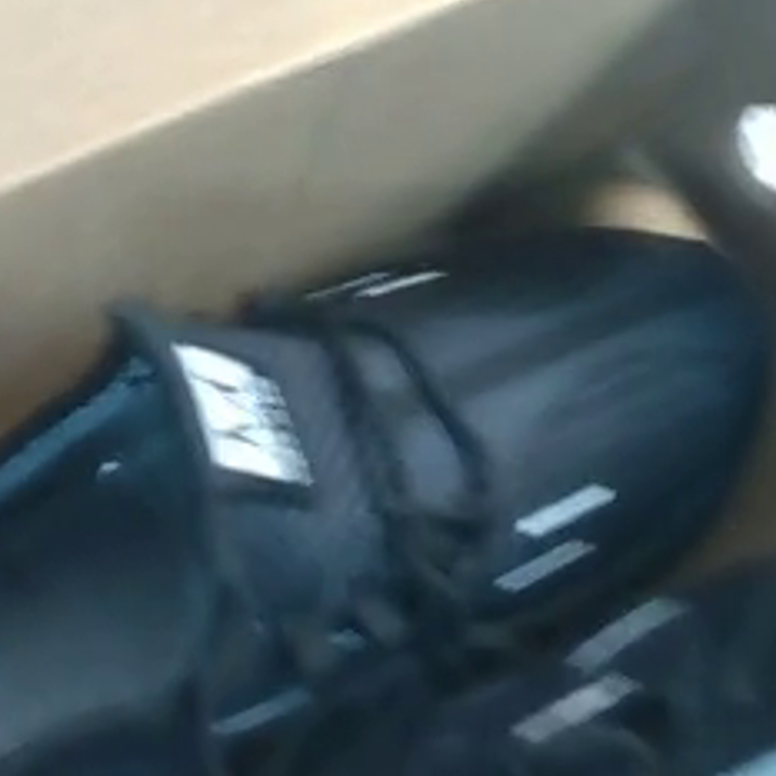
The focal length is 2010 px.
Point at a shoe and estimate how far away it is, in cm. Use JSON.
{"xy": [381, 477], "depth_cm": 42.0}
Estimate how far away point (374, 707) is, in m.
0.430
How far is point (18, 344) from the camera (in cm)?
45.5
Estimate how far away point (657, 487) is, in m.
0.466
